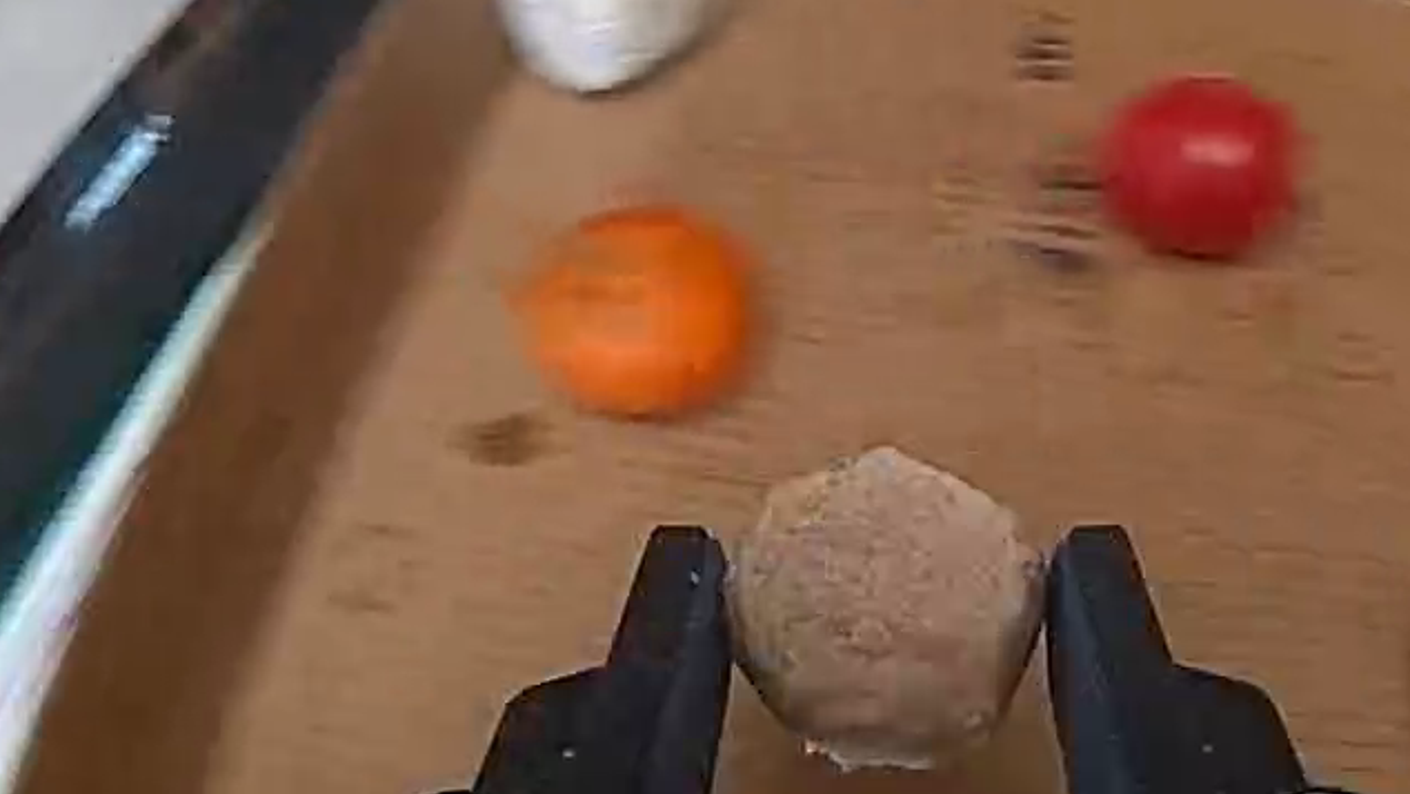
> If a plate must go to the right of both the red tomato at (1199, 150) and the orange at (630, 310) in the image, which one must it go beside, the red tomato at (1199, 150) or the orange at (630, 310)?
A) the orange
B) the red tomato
B
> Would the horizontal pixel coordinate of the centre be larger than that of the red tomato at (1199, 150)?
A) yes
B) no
B
